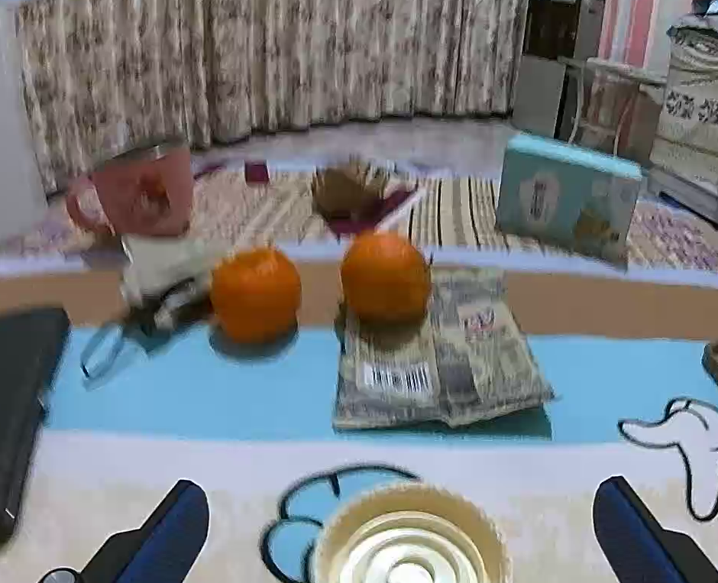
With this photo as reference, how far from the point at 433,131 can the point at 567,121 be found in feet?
2.68

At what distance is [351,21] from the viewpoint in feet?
7.35

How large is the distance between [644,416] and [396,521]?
13.9 centimetres

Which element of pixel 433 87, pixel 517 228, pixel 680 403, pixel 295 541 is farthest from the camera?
pixel 433 87

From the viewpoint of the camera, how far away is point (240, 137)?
2.38 meters

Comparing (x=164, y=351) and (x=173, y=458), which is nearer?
(x=173, y=458)

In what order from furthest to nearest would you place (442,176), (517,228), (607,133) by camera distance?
(607,133) → (442,176) → (517,228)

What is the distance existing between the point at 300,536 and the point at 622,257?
31.6 centimetres

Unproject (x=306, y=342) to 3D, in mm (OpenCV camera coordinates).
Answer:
(-27, 26, 240)

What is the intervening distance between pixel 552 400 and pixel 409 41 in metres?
2.70

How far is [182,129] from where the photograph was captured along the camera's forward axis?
2.10 metres

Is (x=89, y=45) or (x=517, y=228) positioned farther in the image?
(x=89, y=45)

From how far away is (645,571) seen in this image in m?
0.07

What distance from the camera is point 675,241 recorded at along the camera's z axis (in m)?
0.37

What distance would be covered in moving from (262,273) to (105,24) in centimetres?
216.3

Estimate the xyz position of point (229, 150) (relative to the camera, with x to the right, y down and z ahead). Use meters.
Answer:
(-0.643, -0.704, 2.216)

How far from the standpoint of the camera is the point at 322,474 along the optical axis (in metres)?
0.17

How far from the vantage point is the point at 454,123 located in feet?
9.04

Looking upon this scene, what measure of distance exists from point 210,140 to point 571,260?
2.22 m

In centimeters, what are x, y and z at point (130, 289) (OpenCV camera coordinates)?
(-12.4, -0.4, 23.6)

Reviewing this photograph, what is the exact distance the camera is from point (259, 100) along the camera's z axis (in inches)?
88.77

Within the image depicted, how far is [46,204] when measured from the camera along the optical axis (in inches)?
61.08

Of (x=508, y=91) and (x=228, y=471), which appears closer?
(x=228, y=471)
